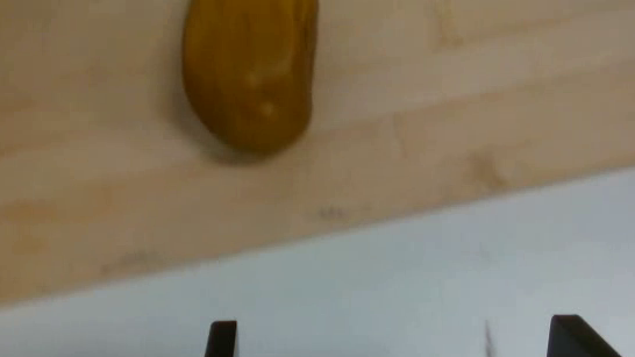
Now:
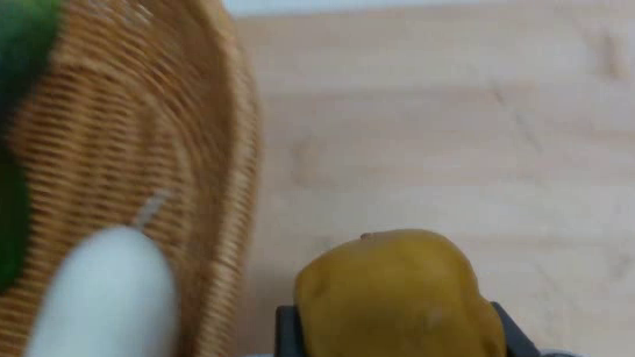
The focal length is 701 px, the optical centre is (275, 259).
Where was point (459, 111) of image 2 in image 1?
out of view
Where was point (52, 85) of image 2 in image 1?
out of view
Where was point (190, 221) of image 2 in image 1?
out of view
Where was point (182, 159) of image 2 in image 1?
out of view
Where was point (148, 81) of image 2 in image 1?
out of view
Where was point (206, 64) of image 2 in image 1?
out of view
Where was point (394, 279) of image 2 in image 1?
out of view
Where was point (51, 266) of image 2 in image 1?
out of view
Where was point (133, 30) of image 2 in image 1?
out of view
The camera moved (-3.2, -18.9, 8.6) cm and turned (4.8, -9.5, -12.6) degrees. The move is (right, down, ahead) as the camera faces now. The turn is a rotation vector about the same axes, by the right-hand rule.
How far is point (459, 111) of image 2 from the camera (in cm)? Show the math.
Same point in image 1: out of view, so can't triangulate
Estimated depth ≈ 32.6 cm
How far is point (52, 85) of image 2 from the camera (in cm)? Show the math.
Same point in image 1: out of view, so can't triangulate
Estimated depth ≈ 35.7 cm
